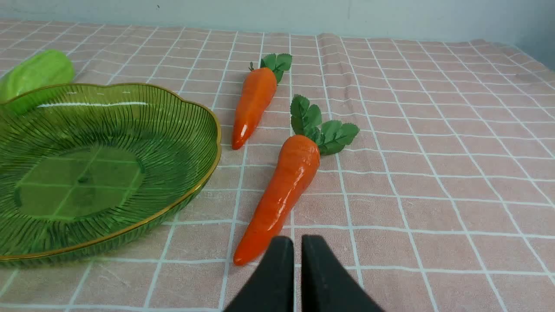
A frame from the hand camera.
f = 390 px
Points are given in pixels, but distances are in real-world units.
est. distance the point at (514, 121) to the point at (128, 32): 50.0 cm.
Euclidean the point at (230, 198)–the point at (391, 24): 43.5 cm.
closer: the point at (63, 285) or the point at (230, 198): The point at (63, 285).
